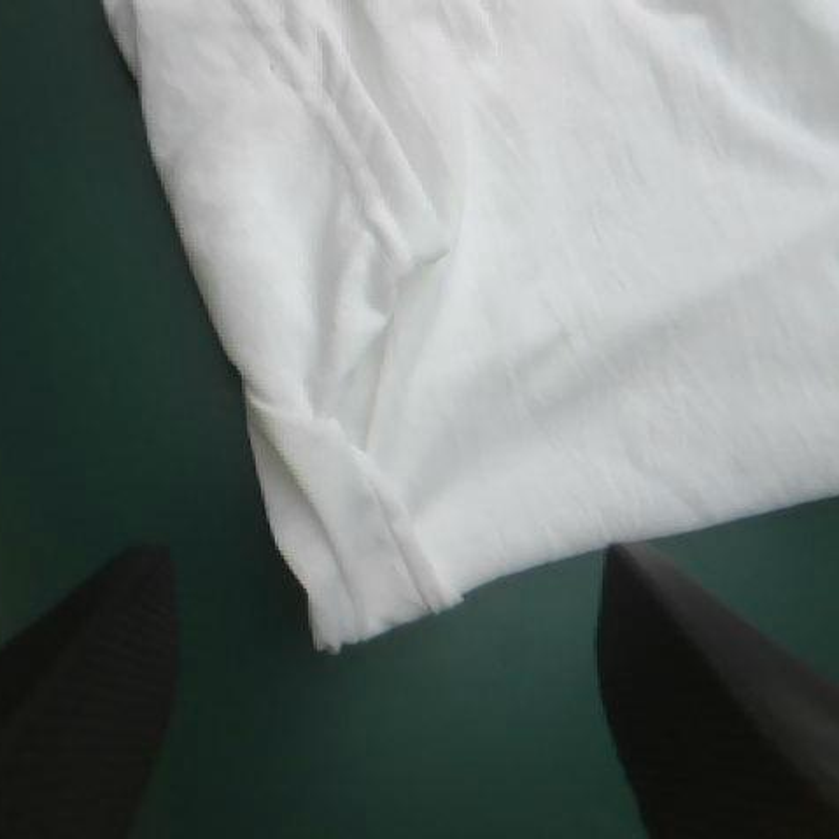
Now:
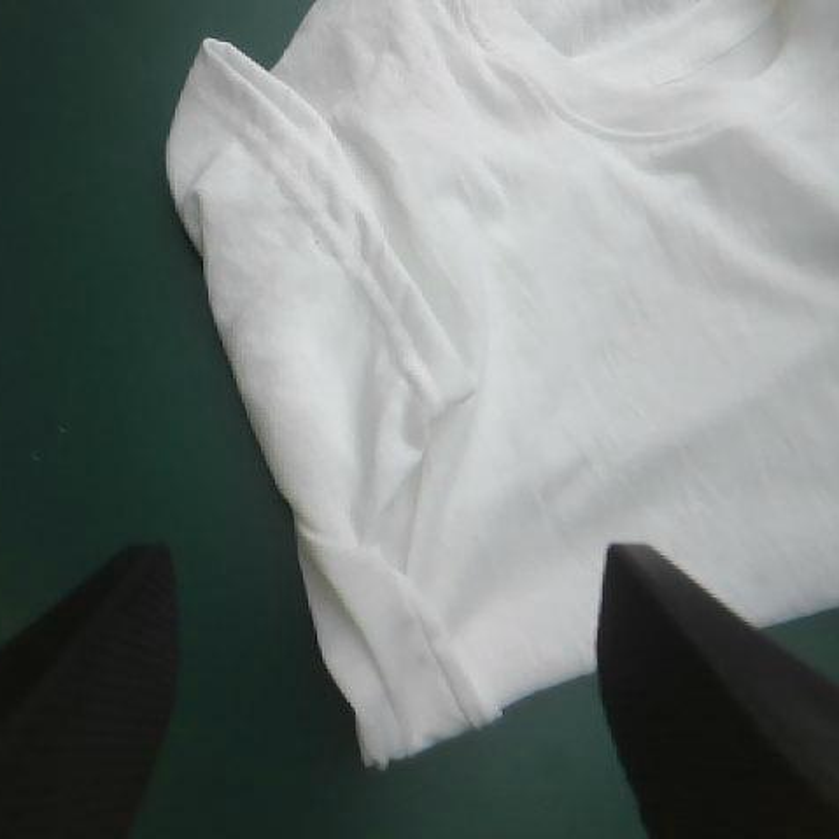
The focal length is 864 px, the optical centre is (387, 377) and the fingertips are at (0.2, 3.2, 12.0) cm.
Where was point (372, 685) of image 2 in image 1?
[326, 567]
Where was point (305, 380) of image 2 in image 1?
[257, 231]
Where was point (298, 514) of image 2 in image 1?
[246, 379]
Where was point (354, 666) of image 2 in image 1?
[307, 546]
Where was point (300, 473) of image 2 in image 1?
[249, 335]
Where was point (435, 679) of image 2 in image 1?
[393, 562]
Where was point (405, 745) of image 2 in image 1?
[360, 629]
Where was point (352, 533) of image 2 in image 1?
[307, 403]
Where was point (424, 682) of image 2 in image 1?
[382, 565]
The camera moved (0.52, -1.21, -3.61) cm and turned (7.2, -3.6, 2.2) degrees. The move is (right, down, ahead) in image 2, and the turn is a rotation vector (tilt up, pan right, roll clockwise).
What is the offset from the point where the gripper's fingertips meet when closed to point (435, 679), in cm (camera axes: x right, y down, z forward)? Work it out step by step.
Same point in image 1: (393, 562)
Lens distortion: small
With the camera's turn undone = (393, 562) rotated by (-7.2, 3.6, -2.2) degrees = (458, 679)
Disparity in x = 458 − 435 = 23 px
Pixels from centre = 458 − 387 = 71 px
Depth = (focal length × move right − pixels from centre × move ahead) / disparity = (864 × 0.52 − 71 × (-3.61)) / 23 = (449.28 − (-256.31)) / 23 = 705.59 / 23 = 30.7 cm
Right of the camera = (x − centre x) × depth / focal length = (435 − 387) × 30.7 / 864 = 1.7 cm
Down from the camera = (y − centre y) × depth / focal length = (679 − 377) × 30.7 / 864 = 10.7 cm
From the fingertips = (right, down, depth) − fingertips = (1.7, 10.7, 30.7) − (0.2, 3.2, 12.0) = (1.5, 7.5, 18.7) cm
Between the fingers? no
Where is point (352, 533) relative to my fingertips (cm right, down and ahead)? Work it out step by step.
Same point in image 1: (307, 403)
Lens distortion: small
With the camera's turn undone = (307, 403) rotated by (-7.2, 3.6, -2.2) degrees = (364, 514)
Disparity in y = 514 − 533 = -19 px
Pixels from centre = 514 − 377 = 137 px
Depth = (focal length × move down − pixels from centre × move ahead) / disparity = (864 × (-1.21) − 137 × (-3.61)) / (-19) = (-1045.44 − (-494.57)) / (-19) = -550.87 / (-19) = 29.0 cm
Right of the camera = (x − centre x) × depth / focal length = (352 − 387) × 29.0 / 864 = -1.2 cm
Down from the camera = (y − centre y) × depth / focal length = (533 − 377) × 29.0 / 864 = 5.2 cm
From the fingertips = (right, down, depth) − fingertips = (-1.2, 5.2, 29.0) − (0.2, 3.2, 12.0) = (-1.4, 2.0, 17.0) cm
Between the fingers? no
